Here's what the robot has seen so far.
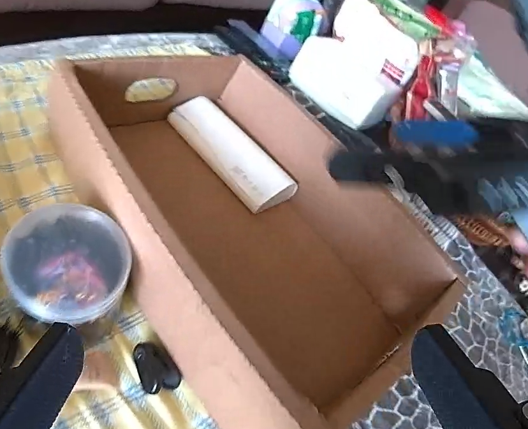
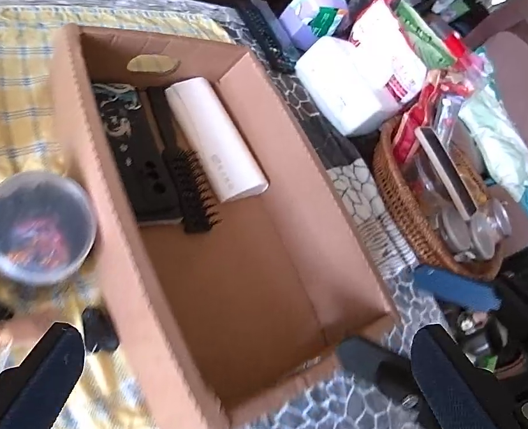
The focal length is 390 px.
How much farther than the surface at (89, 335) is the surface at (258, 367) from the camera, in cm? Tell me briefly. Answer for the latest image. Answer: Close to 8.3 cm.
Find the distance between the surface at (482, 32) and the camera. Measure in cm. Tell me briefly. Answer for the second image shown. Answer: Around 166.7 cm.
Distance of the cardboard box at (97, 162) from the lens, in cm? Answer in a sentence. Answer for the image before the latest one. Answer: The depth is 25.4 cm.
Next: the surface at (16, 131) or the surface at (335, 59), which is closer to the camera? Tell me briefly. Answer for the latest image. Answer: The surface at (16, 131), I think.
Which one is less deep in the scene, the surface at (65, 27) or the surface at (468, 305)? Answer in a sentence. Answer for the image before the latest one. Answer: That's the surface at (468, 305).
